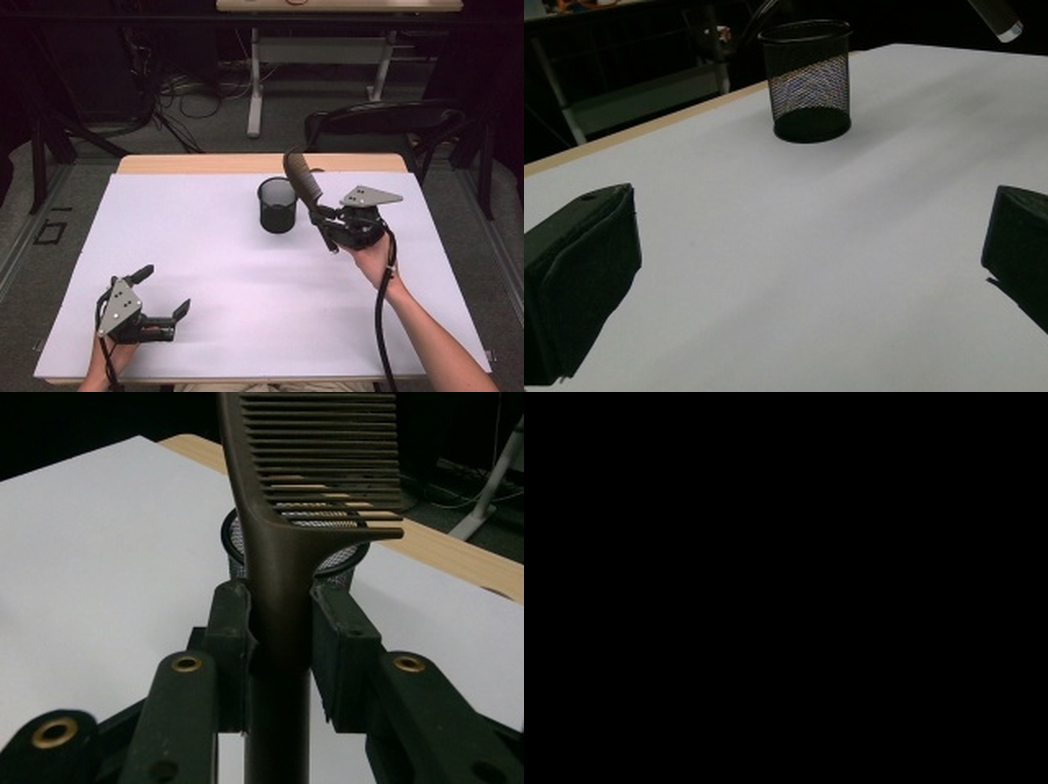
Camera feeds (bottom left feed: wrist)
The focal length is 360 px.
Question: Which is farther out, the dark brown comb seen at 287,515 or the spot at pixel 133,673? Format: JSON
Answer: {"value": "spot at pixel 133,673"}

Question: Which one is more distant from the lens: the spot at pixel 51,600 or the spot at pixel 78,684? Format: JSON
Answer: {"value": "spot at pixel 51,600"}

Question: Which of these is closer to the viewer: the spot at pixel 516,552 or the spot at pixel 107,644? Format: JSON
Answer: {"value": "spot at pixel 107,644"}

